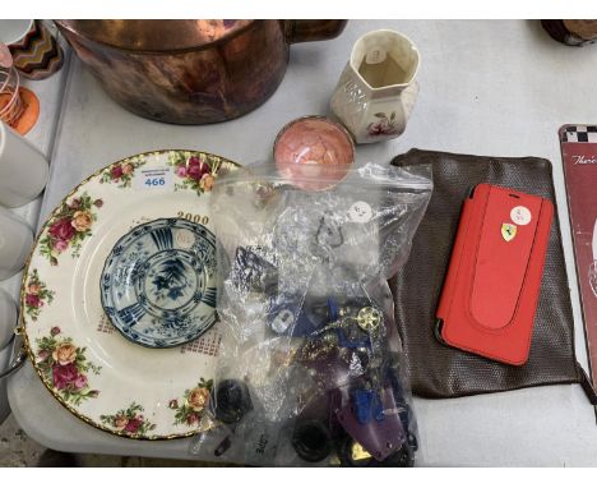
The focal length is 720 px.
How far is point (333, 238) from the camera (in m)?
0.647
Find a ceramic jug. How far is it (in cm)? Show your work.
Location: (378, 87)
Opposite edges: (362, 142), (393, 31)
Size in the image = √((393 - 362)² + (142 - 31)²) = 115 px
Real size ≈ 10.3 cm
Depth = focal length · real size / size in the image = 720 · 10.3 / 115 = 64.5 cm
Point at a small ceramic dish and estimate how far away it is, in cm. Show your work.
Location: (161, 282)
Opposite edges: (142, 345), (180, 219)
Size in the image = √((180 - 142)² + (345 - 219)²) = 132 px
Real size ≈ 11.9 cm
Depth = focal length · real size / size in the image = 720 · 11.9 / 132 = 64.9 cm
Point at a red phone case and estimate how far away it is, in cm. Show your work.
Location: (495, 274)
Opposite edges: (481, 355), (510, 190)
Size in the image = √((510 - 481)² + (355 - 190)²) = 168 px
Real size ≈ 15.0 cm
Depth = focal length · real size / size in the image = 720 · 15.0 / 168 = 64.3 cm
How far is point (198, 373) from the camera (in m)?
0.612
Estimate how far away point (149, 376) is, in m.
0.612
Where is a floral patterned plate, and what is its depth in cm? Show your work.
Location: (79, 312)
Opposite edges: (112, 432), (125, 159)
Size in the image = √((125 - 112)² + (432 - 159)²) = 273 px
Real size ≈ 23.8 cm
Depth = focal length · real size / size in the image = 720 · 23.8 / 273 = 62.8 cm
